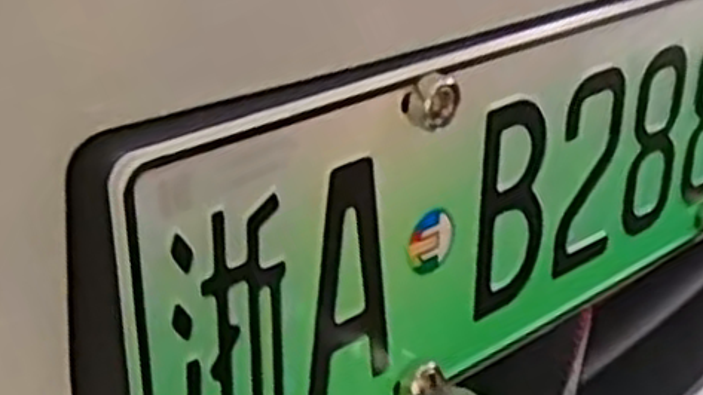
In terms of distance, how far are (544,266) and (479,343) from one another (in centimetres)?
4.5

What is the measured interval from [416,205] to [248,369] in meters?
0.087

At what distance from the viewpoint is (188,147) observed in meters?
0.269

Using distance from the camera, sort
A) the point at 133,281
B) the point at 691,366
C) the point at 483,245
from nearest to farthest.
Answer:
the point at 133,281
the point at 483,245
the point at 691,366

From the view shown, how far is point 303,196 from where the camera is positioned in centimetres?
30.9

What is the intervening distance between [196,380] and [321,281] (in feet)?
0.183

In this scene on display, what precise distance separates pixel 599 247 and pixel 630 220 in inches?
1.13

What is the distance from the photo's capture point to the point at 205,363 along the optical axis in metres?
0.298

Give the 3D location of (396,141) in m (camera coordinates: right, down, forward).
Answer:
(0.015, -0.019, 0.336)

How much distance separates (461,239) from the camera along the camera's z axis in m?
0.380

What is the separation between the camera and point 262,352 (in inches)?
12.48

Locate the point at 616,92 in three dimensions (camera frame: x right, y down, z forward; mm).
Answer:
(109, -43, 426)

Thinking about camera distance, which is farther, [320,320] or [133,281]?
[320,320]

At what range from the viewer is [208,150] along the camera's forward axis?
27.5cm

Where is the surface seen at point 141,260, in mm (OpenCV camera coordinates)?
(-59, 18, 270)

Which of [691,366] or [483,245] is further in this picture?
[691,366]

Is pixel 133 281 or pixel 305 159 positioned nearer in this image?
pixel 133 281

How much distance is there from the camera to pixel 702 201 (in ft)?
1.695

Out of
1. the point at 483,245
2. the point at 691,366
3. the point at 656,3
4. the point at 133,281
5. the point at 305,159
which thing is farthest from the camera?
the point at 691,366

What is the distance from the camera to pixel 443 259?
0.375m

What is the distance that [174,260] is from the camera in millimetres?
277

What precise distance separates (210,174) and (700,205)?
0.322m

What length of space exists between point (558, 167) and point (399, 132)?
10.1 centimetres
